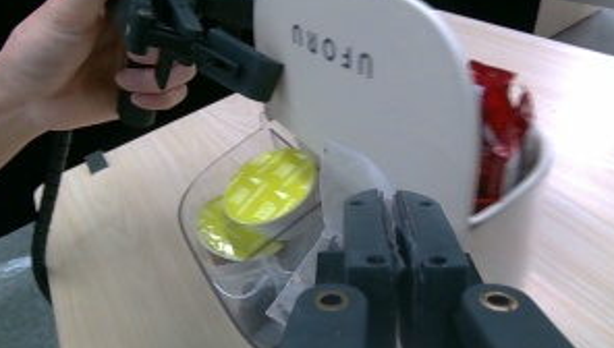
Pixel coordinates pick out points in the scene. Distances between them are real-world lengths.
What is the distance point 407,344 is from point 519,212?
11.5 centimetres

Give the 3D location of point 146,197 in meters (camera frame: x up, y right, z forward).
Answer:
(-0.025, -0.160, 0.469)

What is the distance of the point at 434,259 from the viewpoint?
7.8 centimetres

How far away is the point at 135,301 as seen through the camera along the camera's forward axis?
0.360m

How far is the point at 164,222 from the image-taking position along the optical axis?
1.408 feet

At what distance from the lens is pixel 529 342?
5.8 centimetres

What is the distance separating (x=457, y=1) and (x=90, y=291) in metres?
1.353

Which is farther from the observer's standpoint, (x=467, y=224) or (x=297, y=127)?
(x=297, y=127)

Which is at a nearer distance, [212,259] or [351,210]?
[351,210]

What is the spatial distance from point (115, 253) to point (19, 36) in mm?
205

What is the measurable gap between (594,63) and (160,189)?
19.10 inches

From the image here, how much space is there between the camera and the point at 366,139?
7.31 inches

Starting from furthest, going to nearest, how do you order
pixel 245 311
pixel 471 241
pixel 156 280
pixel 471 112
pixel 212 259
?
pixel 156 280 → pixel 212 259 → pixel 245 311 → pixel 471 241 → pixel 471 112

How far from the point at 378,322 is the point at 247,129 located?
464mm

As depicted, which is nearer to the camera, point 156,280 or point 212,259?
point 212,259

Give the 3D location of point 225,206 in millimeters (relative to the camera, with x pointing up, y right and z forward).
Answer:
(-17, -43, 246)

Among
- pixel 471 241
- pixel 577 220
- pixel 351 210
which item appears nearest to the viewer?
pixel 351 210

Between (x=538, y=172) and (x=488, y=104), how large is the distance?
0.034 metres

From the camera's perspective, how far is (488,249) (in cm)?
17.3

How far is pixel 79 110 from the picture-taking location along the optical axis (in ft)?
1.012

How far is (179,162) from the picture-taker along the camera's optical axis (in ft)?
1.662

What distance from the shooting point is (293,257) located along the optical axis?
24.0 cm

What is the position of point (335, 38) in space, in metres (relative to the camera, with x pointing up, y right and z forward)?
(0.054, 0.012, 0.182)
